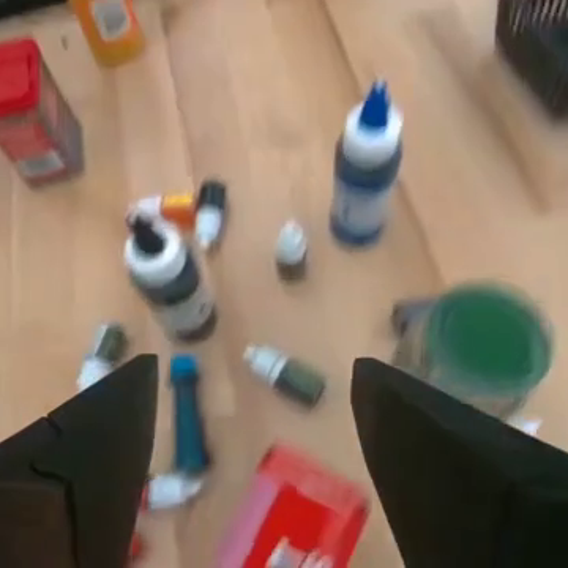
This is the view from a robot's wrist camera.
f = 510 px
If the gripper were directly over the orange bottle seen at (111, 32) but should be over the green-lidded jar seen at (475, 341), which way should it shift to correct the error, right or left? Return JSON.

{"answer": "right"}

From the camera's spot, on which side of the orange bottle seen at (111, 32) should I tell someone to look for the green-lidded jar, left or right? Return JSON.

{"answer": "right"}

